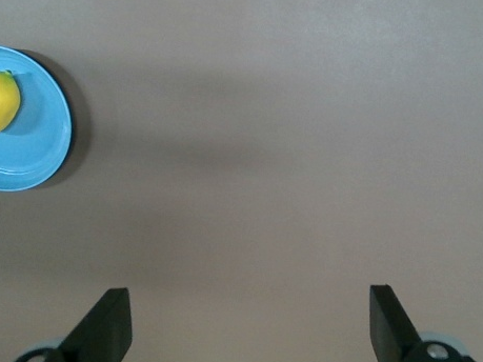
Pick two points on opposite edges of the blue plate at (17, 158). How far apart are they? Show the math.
Physical size ≈ 19.5 cm
Edges: (5, 47), (5, 190)
Size in pixels = 190 - 47 = 143 px
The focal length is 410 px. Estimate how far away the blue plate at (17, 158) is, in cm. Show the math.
Depth = focal length · physical size / size in pixels = 410 · 19.5 / 143 = 55.9 cm
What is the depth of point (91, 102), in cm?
55.6
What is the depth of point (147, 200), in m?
0.583
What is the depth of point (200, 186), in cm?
57.6
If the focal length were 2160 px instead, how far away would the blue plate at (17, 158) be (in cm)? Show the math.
Depth = focal length · physical size / size in pixels = 2160 · 19.5 / 143 = 294.5 cm
